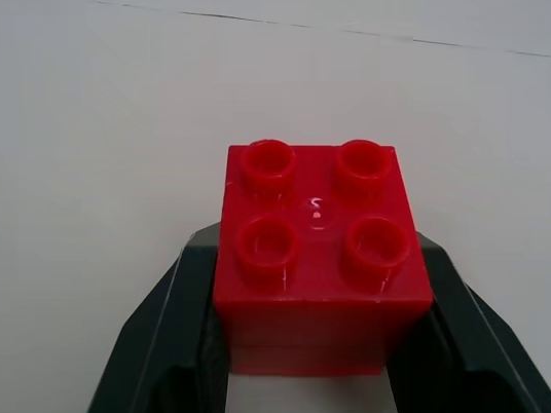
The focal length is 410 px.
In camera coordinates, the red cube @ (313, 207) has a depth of 71 mm.
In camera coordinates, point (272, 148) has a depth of 73 mm.
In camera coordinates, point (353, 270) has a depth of 61 mm.
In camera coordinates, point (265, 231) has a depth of 64 mm.
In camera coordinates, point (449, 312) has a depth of 61 mm.
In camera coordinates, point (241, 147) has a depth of 76 mm.
